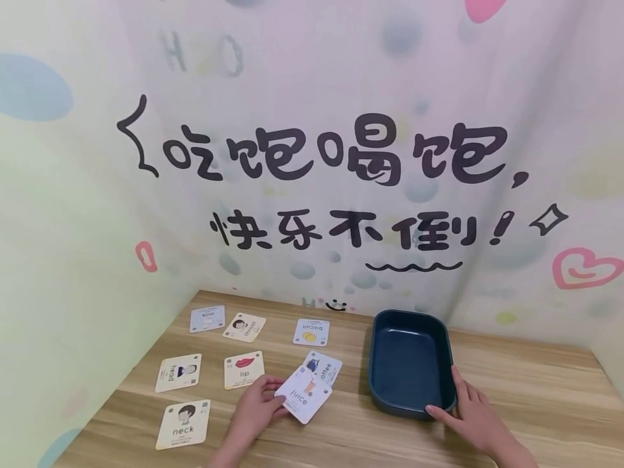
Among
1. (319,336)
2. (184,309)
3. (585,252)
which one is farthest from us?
(184,309)

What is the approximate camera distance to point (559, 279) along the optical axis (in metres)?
0.606

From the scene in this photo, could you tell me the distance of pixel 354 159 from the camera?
0.540 meters

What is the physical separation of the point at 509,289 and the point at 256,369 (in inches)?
23.02

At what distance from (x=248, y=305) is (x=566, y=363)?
2.568 ft

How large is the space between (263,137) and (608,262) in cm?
70.5

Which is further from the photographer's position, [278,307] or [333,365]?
[278,307]

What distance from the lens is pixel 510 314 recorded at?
0.692m

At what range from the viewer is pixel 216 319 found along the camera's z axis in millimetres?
794

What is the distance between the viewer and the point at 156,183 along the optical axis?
0.602 m

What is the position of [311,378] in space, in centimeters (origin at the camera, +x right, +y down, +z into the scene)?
(-0.1, 30.8, 60.1)

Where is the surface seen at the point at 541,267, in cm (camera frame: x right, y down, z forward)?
(47.8, 7.8, 60.8)

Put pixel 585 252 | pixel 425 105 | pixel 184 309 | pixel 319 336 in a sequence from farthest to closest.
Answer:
pixel 184 309, pixel 319 336, pixel 585 252, pixel 425 105

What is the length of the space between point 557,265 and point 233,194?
0.676 m

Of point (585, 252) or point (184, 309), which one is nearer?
point (585, 252)

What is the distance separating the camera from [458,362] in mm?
705

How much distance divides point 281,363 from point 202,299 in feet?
1.030

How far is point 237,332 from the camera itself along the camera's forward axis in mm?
761

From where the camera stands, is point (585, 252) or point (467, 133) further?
point (585, 252)

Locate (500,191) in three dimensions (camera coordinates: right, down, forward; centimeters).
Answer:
(32.3, -8.0, 50.8)

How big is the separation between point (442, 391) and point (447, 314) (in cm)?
20.1

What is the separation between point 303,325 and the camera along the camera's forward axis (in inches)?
30.48

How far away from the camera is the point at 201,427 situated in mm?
577
